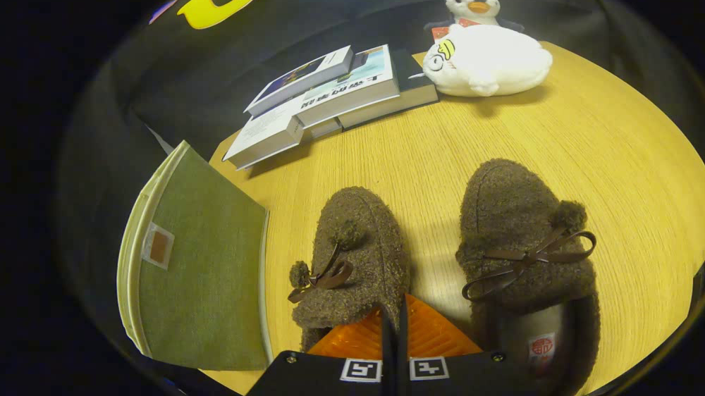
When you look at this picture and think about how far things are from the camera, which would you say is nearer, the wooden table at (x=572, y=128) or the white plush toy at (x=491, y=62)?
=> The wooden table.
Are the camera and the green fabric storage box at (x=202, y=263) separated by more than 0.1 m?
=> Yes.
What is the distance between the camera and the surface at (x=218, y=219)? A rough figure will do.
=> 0.24 m.
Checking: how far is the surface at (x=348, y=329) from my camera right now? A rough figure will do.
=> 0.10 m.
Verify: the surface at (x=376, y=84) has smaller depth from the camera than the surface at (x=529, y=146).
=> No.
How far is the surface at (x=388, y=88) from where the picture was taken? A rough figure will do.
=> 0.29 m.
